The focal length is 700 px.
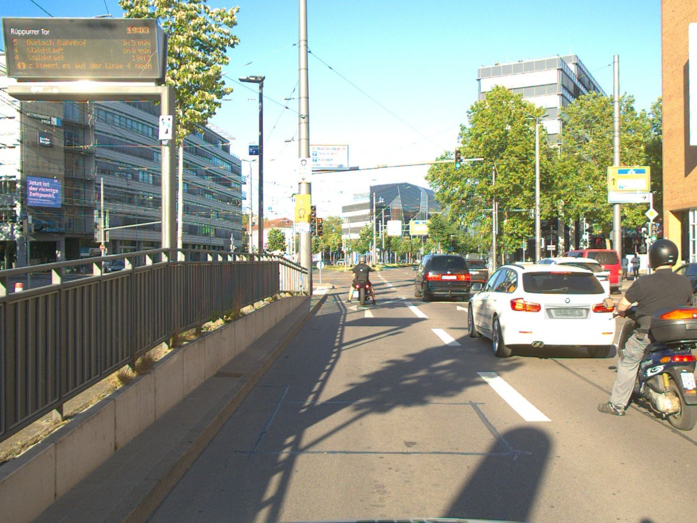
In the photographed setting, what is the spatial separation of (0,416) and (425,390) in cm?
543

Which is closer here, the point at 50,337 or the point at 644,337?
the point at 50,337

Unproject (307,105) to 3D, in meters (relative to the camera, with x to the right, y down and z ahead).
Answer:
(-1.57, -5.76, 27.32)

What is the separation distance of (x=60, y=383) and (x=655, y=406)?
5.35 m

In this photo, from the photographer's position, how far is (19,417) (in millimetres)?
3928

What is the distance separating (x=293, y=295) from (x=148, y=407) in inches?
549

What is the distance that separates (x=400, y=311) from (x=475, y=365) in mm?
10640

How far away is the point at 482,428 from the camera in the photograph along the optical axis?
649 cm

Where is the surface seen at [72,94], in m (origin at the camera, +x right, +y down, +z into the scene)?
(-2.99, -1.72, 7.73)

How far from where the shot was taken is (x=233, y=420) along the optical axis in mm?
6754

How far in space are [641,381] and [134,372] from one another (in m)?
4.87

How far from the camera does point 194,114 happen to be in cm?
1202

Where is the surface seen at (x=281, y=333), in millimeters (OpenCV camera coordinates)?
(-1287, 1313, 13551)

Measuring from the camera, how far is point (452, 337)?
45.9ft

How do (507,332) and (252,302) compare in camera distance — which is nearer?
(507,332)

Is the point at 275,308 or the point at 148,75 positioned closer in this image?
the point at 148,75

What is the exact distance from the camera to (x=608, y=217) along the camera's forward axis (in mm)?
77684

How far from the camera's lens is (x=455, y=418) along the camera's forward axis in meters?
6.92

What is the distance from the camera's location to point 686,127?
37.0 meters

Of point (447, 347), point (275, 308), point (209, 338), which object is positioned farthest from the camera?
point (275, 308)

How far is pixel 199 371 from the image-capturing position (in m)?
7.70

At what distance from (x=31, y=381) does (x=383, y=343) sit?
9.55 metres

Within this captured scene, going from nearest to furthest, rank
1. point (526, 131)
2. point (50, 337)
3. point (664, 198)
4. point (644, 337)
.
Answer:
1. point (50, 337)
2. point (644, 337)
3. point (664, 198)
4. point (526, 131)
